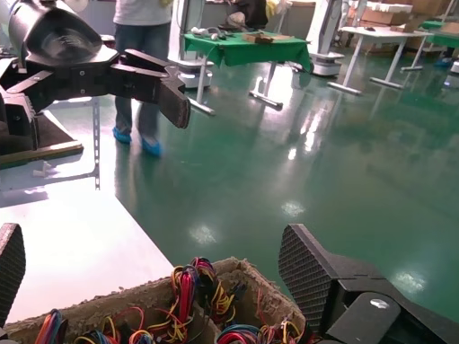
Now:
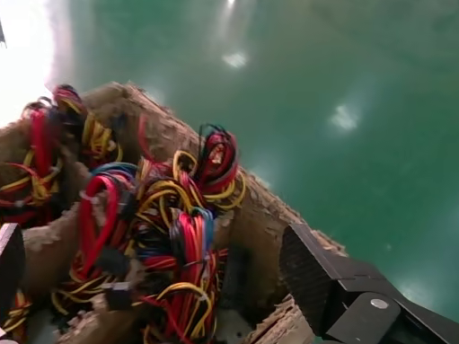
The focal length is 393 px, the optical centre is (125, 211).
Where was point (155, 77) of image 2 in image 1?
[221, 219]
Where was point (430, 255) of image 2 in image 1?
out of view
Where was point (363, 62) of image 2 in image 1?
[424, 229]
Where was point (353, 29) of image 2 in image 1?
[412, 197]
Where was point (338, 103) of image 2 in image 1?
[402, 265]
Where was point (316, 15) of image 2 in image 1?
[374, 181]
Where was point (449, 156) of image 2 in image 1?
out of view
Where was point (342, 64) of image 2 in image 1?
[402, 228]
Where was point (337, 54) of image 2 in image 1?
[396, 219]
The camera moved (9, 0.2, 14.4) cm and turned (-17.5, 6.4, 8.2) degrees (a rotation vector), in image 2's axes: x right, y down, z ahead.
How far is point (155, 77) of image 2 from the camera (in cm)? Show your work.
In image 1: (221, 219)
Lens distortion: small
Without the rotation = (221, 219) rotated by (17.5, -6.4, -8.2) degrees = (170, 86)
Shift in x = 170 - 155 = 15 px
Pixels from centre = 170 - 125 = 45 px
Depth = (focal length * move right - pixels from centre * move ahead) / shift = (393 * 9 - 45 * 14.4) / 15 = (3537 - 648) / 15 = 2889 / 15 = 192.6 cm
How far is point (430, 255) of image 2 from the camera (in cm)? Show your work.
In image 1: out of view, so can't triangulate
Depth ≈ 128.3 cm
